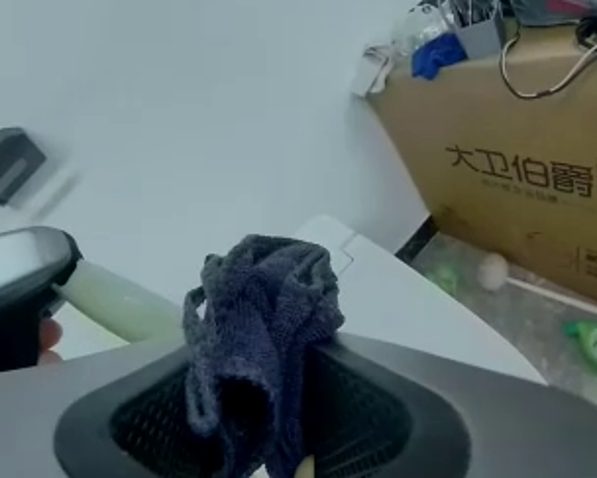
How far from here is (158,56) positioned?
0.516 metres

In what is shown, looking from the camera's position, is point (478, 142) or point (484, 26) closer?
point (484, 26)

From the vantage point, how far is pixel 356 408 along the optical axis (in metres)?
0.081

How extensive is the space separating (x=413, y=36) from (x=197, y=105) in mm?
540

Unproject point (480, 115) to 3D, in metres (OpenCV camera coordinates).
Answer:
(0.354, -0.221, 0.493)

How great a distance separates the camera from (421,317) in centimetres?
41.8

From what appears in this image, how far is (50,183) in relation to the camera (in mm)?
527

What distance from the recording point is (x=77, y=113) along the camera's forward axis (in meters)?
0.494

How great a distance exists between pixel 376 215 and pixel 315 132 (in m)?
0.337

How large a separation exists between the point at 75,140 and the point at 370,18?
0.815m

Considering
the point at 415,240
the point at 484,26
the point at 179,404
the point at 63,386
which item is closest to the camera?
the point at 63,386

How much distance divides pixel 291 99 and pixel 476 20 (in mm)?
441

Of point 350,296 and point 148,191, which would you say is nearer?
point 350,296

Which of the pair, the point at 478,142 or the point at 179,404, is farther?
the point at 478,142

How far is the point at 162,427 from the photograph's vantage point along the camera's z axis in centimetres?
7.4

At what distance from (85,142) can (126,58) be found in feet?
0.684

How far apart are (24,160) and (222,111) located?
457 mm

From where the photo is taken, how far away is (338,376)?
0.087 metres

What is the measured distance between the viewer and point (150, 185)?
0.622 m

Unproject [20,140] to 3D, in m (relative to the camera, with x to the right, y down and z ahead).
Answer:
(-0.586, -0.182, 0.447)

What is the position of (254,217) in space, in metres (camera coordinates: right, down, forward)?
(-0.113, -0.054, 0.758)

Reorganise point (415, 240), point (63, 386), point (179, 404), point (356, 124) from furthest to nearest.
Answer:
point (415, 240) > point (356, 124) > point (179, 404) > point (63, 386)

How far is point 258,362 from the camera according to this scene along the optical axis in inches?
3.48
